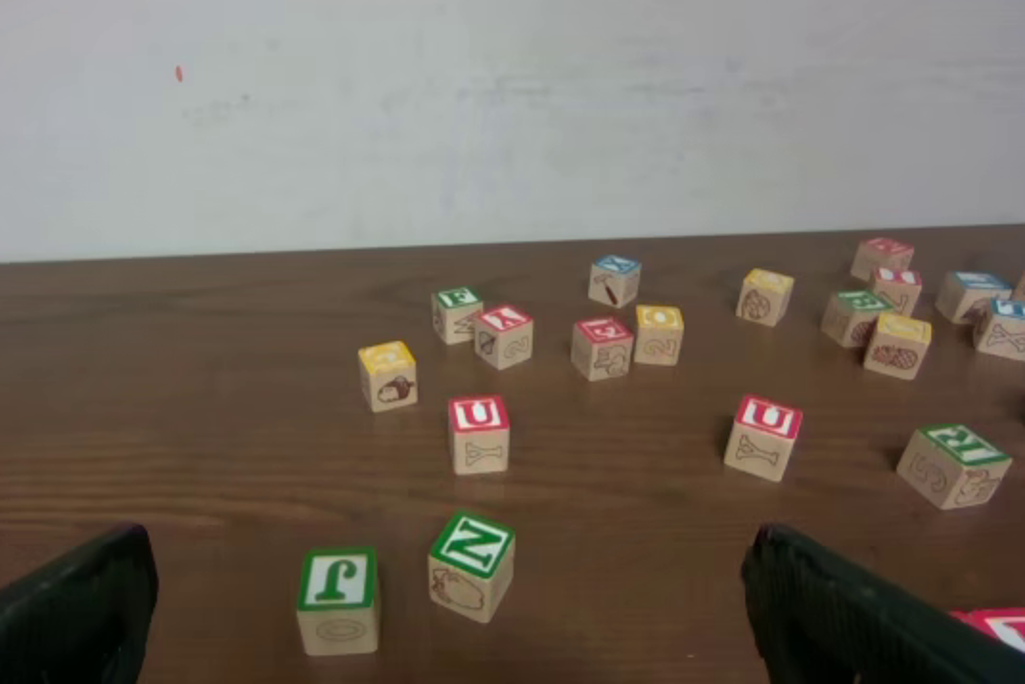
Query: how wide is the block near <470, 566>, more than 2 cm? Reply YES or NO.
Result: YES.
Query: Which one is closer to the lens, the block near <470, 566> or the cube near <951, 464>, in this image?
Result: The block.
